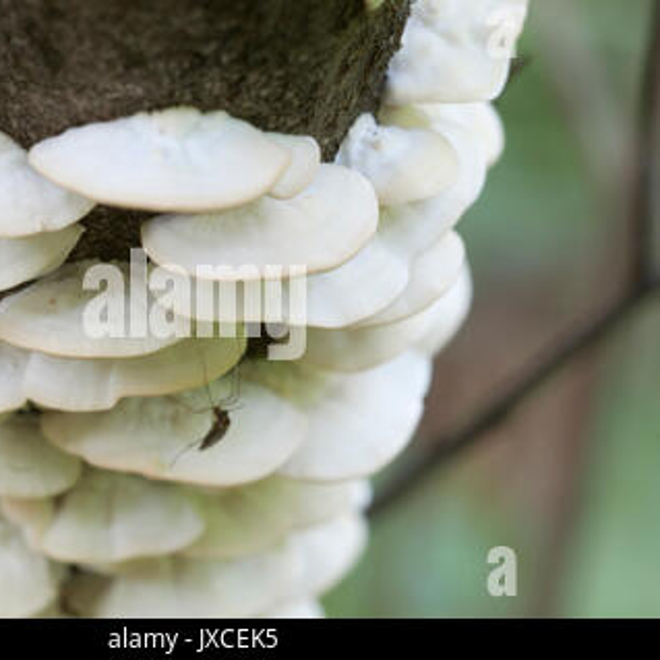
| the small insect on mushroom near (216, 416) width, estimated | 1.0 cm |
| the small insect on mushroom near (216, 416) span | 2.1 cm |
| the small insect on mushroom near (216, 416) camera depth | 33.2 cm |
